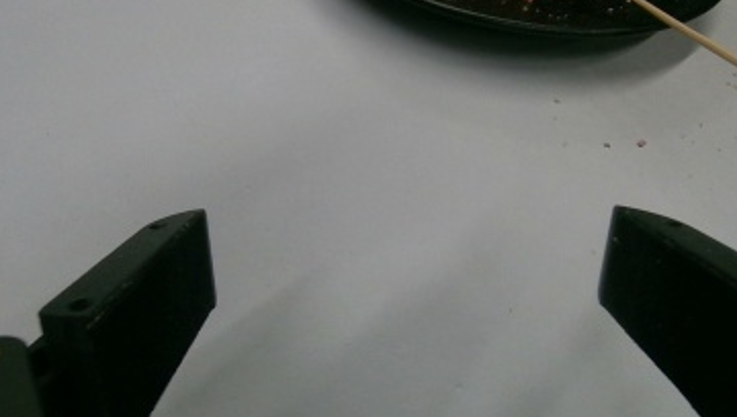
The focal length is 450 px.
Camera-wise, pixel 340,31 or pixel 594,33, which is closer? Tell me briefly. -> From the camera's viewpoint, the closer of pixel 340,31 and pixel 594,33 is pixel 594,33.
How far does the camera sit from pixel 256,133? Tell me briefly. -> In this image, the depth of pixel 256,133 is roughly 15.8 centimetres.
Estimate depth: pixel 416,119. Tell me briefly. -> The range from the camera to pixel 416,119 is 16.7 centimetres.
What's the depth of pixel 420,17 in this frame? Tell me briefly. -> The camera sees pixel 420,17 at a depth of 20.4 centimetres.
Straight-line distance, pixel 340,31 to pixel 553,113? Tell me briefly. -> Measured point to point, pixel 340,31 and pixel 553,113 are 9.6 centimetres apart.
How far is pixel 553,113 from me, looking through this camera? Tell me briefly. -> From the lens, pixel 553,113 is about 17.4 centimetres away.
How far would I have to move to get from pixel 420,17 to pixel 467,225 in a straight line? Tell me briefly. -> The distance separating pixel 420,17 and pixel 467,225 is roughly 11.2 centimetres.
